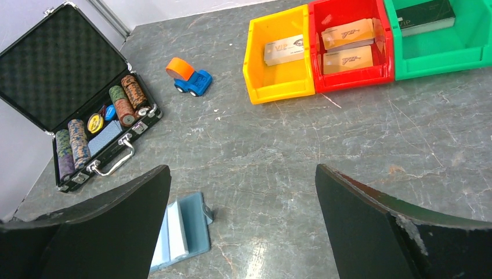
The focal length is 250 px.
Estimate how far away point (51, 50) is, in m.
0.63
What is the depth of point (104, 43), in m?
0.66
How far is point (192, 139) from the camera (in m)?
0.53
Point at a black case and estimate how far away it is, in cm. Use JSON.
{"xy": [62, 64], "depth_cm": 64.8}
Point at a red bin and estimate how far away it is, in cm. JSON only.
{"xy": [332, 13], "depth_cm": 48.2}
